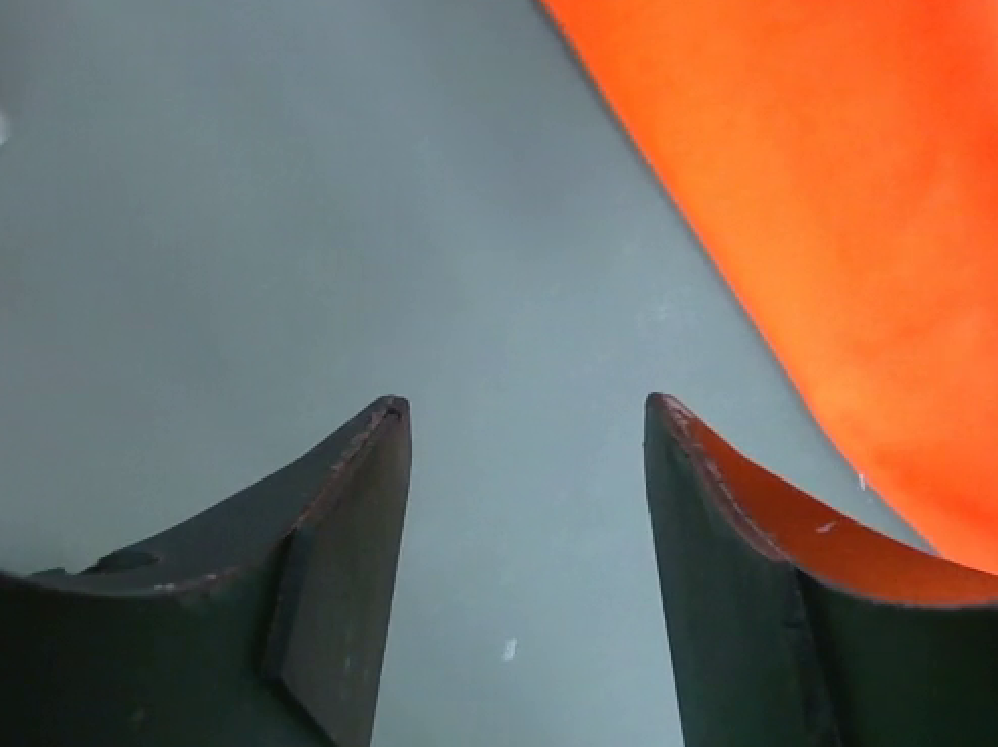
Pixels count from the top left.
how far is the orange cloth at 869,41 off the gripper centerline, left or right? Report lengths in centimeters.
Right by 9 centimeters.
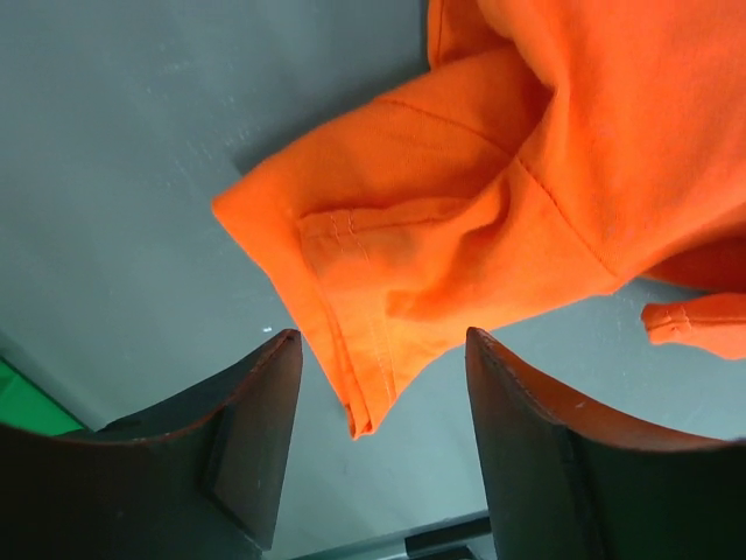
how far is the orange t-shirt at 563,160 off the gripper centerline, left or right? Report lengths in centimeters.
Right by 5 centimeters.
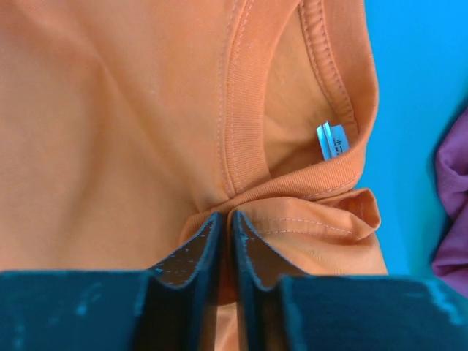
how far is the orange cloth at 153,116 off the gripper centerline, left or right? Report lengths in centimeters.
Left by 3 centimeters.
